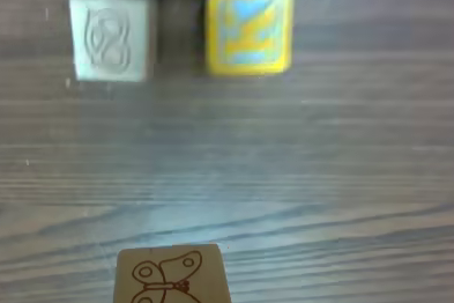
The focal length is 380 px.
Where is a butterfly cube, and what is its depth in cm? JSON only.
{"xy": [171, 287], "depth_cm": 9.7}
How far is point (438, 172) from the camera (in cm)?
19.3
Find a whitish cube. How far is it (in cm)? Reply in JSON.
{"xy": [113, 38], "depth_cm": 14.5}
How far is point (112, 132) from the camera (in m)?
0.195
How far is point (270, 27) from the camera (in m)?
0.139
